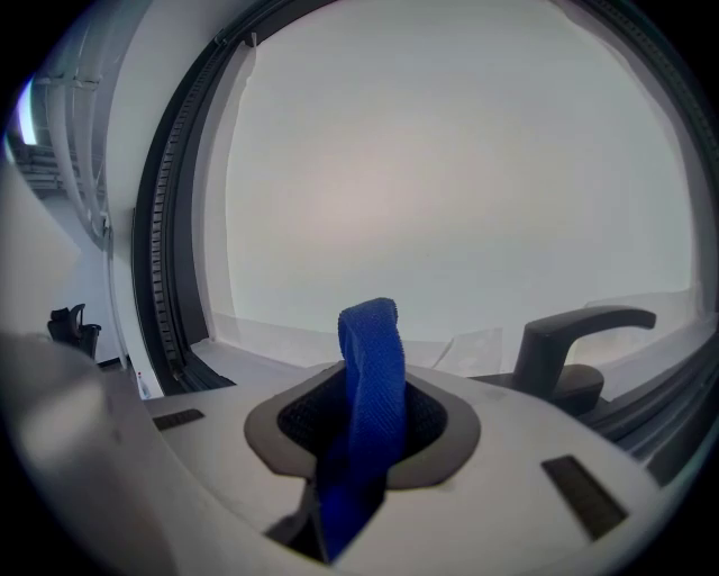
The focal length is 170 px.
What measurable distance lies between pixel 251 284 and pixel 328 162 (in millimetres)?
152

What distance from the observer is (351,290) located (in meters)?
0.131

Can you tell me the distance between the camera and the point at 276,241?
0.153m

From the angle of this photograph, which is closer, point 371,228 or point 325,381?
point 325,381

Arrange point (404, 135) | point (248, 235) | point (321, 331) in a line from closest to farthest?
point (404, 135) → point (321, 331) → point (248, 235)

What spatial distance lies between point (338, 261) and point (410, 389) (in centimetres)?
10.0

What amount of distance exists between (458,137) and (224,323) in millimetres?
341

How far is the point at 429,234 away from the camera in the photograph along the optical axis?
105 mm

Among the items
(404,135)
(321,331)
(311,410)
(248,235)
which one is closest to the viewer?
(311,410)

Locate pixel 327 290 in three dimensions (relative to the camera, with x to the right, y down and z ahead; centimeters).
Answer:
(-2.9, 0.6, 13.8)

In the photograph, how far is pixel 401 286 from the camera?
116mm

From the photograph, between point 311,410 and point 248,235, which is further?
point 248,235

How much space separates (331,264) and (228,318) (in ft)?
0.625

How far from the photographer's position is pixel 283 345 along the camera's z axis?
6.54 inches

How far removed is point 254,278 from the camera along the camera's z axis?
0.172 m

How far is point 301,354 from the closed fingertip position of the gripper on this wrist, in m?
0.077

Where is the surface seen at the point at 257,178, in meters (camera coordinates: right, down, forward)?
(-0.118, -0.120, 0.156)

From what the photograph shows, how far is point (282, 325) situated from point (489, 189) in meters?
0.210

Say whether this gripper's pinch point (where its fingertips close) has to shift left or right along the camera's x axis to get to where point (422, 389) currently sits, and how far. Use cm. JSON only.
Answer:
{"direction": "right", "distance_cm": 3.5}

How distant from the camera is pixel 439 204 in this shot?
0.328 feet

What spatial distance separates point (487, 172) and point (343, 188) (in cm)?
10.5

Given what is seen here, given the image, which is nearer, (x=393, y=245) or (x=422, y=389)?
(x=422, y=389)

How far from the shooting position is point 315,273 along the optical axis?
0.141 m

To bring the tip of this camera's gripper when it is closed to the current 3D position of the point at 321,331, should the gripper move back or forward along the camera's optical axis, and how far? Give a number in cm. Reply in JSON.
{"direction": "forward", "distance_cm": 3.9}

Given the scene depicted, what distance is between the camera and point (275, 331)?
168 mm

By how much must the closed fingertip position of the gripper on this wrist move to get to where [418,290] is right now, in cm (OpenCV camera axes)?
(4.6, -4.8, 0.6)

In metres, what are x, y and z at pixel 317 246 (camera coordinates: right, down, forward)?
(-0.037, -0.031, 0.137)
